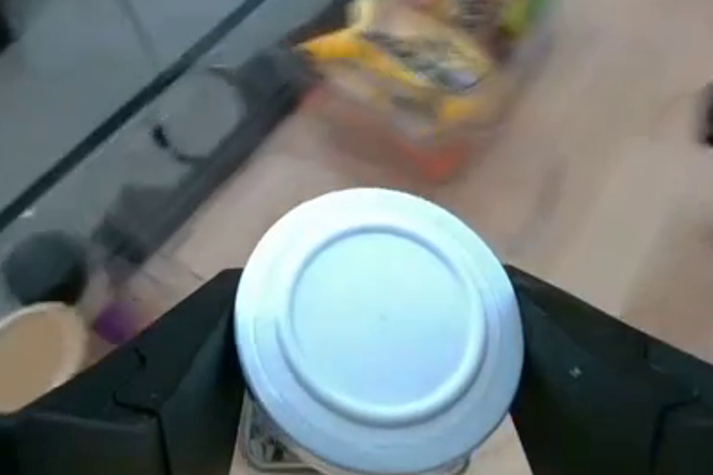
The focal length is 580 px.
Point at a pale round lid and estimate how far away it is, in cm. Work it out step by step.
Location: (378, 327)
Endpoints: (234, 324), (524, 341)
Apparent size = √((524 - 234)² + (341 - 324)²) = 290 px
Real size ≈ 4.4 cm
Depth = focal length × real size / apparent size = 580 × 4.4 / 290 = 8.8 cm
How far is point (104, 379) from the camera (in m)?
0.07
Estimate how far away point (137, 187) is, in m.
0.42
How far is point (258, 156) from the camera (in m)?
0.49
